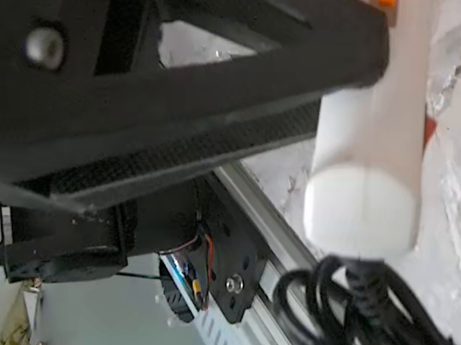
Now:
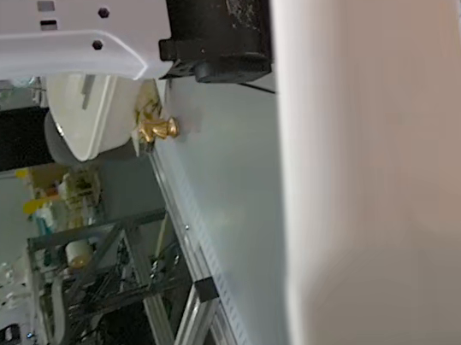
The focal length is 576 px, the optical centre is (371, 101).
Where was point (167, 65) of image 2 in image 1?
out of view
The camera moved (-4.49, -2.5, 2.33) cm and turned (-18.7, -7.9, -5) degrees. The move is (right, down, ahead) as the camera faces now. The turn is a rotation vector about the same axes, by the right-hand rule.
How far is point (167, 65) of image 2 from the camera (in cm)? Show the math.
In image 1: out of view, so can't triangulate
Estimated depth ≈ 37.6 cm
